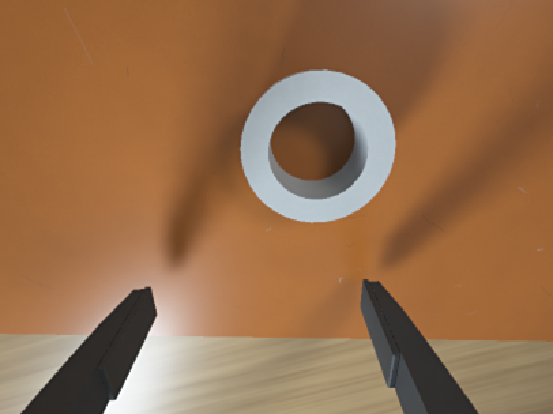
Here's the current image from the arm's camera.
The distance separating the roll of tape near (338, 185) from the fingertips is 6 centimeters.
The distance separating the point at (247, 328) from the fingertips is 3 centimeters.
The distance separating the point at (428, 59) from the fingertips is 11 centimeters.
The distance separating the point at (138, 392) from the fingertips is 10 centimeters.
